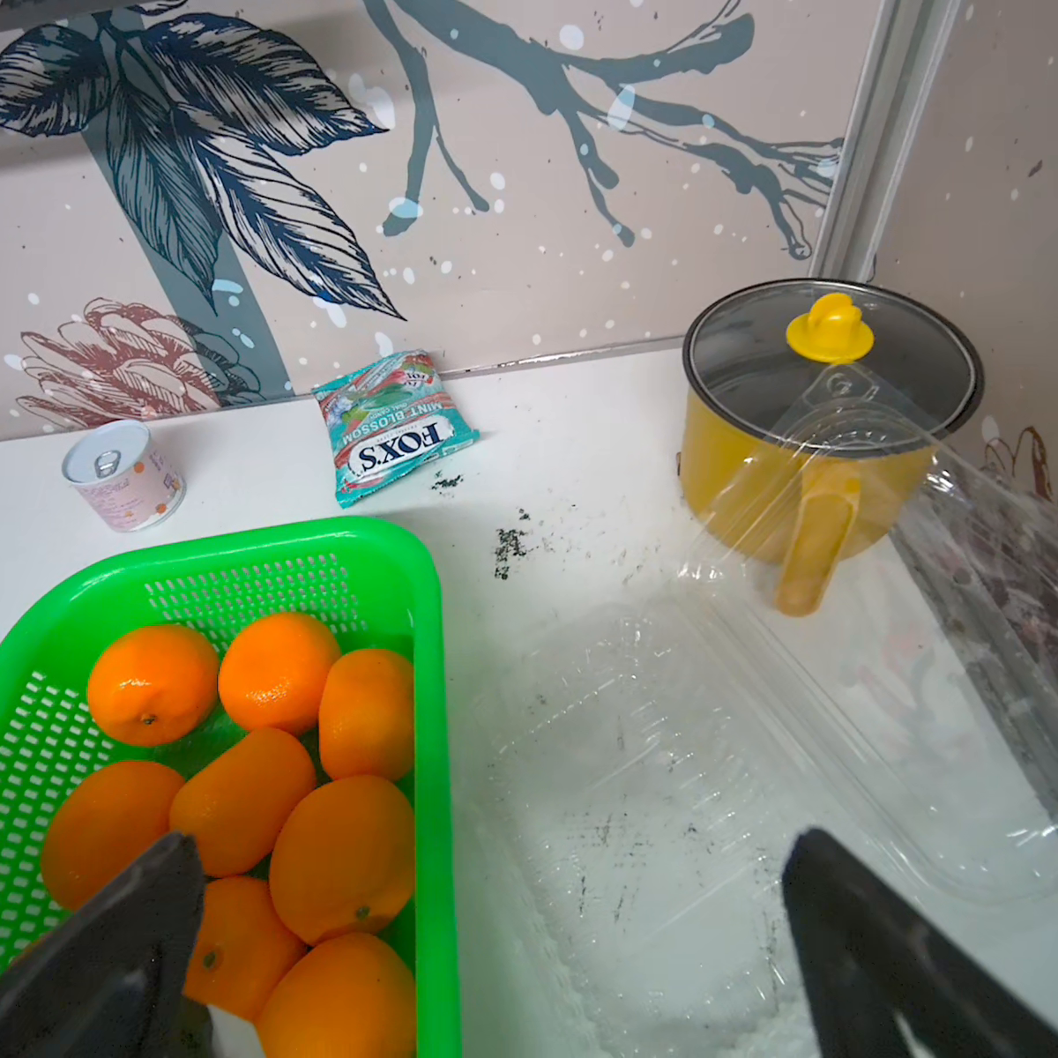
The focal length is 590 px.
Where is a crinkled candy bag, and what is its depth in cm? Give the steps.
Position in the image: (388, 409)
Edges: (332, 447), (443, 390)
Apparent size = √((443 - 332)² + (447 - 390)²) = 125 px
Real size ≈ 11.5 cm
Distance = focal length × real size / apparent size = 590 × 11.5 / 125 = 54.3 cm
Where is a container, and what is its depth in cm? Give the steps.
Position in the image: (788, 328)
Edges: (700, 314), (903, 501)
Apparent size = √((903 - 700)² + (501 - 314)²) = 276 px
Real size ≈ 17.4 cm
Distance = focal length × real size / apparent size = 590 × 17.4 / 276 = 37.2 cm
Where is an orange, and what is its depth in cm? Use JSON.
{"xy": [341, 868], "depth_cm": 27.9}
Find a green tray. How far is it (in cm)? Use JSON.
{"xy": [347, 570], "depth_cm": 39.3}
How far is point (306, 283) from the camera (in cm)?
59.1
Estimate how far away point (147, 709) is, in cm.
36.5
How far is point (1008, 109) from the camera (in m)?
0.37
